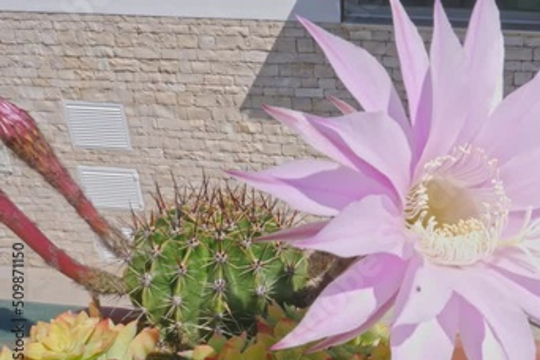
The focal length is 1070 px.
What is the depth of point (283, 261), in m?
0.45
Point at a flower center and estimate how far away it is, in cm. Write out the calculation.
Pixel: (458, 207)
Opposite edges: (446, 264), (471, 147)
Span in the image = √((471 − 446)² + (264 − 147)²) = 120 px
Physical span ≈ 4.2 cm
Distance from the camera = focal length × physical span / span in the image = 1070 × 4.2 / 120 = 37.5 cm
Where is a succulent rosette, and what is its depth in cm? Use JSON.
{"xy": [81, 349], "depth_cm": 42.6}
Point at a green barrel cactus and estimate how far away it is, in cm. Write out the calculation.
Pixel: (210, 262)
Opposite edges: (128, 291), (292, 221)
Span in the image = √((292 − 128)² + (291 − 221)²) = 178 px
Physical span ≈ 7.5 cm
Distance from the camera = focal length × physical span / span in the image = 1070 × 7.5 / 178 = 45.1 cm
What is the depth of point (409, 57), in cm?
35.7
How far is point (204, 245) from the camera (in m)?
0.44
